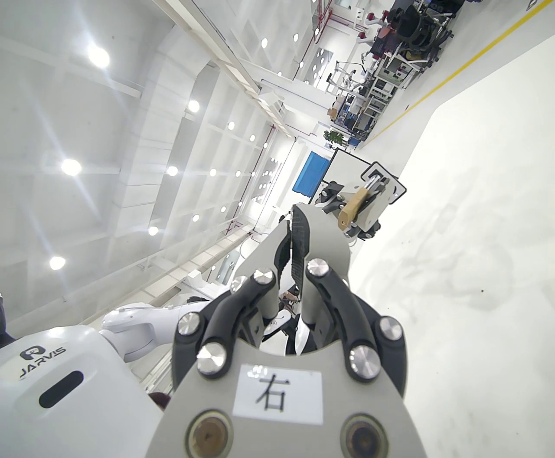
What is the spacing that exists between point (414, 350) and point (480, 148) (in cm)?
31.0

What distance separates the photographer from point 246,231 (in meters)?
6.53

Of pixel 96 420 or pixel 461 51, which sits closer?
pixel 96 420

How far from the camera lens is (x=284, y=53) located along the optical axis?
195.67 inches

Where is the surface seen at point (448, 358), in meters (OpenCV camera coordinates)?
(0.180, 0.149, 0.199)

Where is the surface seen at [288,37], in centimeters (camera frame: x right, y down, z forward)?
(29.0, -426.4, 477.8)

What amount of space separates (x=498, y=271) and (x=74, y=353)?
2.016ft

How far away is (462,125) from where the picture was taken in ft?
1.22

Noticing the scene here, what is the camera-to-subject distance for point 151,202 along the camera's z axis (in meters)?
3.57

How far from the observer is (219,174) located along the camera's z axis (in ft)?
16.66

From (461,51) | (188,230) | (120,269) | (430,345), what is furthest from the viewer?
(188,230)

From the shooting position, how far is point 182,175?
399.3cm

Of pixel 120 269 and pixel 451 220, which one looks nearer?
pixel 451 220

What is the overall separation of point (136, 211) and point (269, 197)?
3.72 metres

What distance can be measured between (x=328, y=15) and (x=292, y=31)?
173.9 centimetres

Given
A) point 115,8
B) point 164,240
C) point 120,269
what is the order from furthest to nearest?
point 164,240 > point 120,269 > point 115,8

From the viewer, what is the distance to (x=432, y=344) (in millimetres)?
228

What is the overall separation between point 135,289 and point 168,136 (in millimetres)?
3148

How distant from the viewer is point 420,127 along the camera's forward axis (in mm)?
2629

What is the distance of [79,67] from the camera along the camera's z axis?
1.93 metres

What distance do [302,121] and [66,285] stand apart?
6.27 metres

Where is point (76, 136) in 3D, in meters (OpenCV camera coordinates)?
(-2.319, -0.926, 2.231)

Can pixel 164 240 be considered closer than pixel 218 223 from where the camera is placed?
Yes
